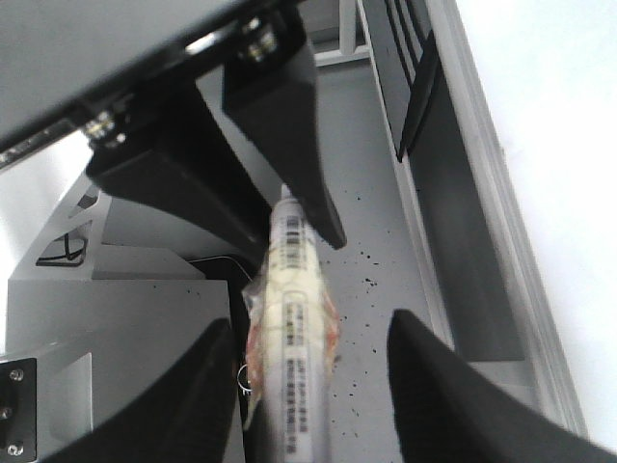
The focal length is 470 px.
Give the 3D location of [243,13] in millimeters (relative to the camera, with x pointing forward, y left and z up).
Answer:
(93, 13, 40)

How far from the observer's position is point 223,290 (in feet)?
3.054

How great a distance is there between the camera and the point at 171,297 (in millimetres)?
732

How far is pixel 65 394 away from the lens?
1.599 feet

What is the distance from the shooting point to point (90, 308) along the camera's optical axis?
1.837 ft

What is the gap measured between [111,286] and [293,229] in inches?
20.98

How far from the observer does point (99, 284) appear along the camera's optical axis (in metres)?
0.585

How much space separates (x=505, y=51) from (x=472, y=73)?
23mm

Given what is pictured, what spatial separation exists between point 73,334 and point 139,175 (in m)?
0.484

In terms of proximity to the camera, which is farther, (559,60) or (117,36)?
(559,60)

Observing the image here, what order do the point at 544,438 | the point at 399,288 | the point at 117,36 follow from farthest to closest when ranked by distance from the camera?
the point at 399,288
the point at 117,36
the point at 544,438

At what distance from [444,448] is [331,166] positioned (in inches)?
45.19

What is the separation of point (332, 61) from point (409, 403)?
122.7 cm

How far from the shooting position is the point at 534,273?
252mm

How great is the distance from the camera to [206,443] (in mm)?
88

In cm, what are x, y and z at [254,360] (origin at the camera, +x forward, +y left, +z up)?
(11.2, 1.4, -3.3)

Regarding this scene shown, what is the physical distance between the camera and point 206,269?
1015 mm

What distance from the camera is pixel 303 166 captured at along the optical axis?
0.406 ft

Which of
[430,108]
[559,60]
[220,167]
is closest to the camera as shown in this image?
[220,167]

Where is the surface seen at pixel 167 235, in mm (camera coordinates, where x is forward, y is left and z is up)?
(1170, 359, -35)

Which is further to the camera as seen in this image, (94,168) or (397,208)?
(397,208)

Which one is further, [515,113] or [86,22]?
[515,113]

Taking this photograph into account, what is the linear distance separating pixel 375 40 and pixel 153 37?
2.273ft
